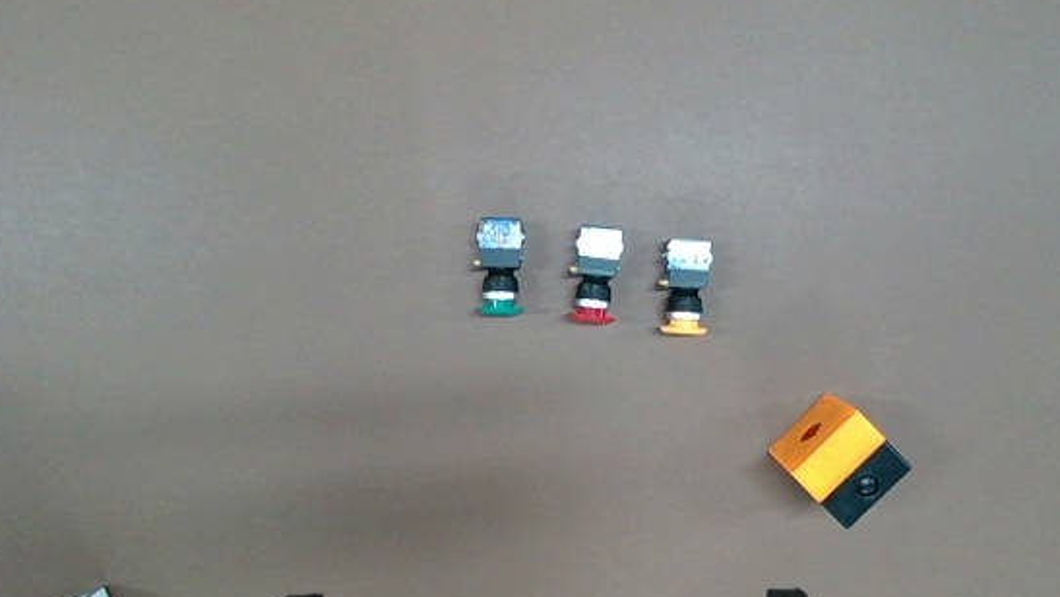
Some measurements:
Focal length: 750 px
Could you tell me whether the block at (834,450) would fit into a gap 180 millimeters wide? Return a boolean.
True
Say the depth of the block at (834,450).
About 575 millimeters.
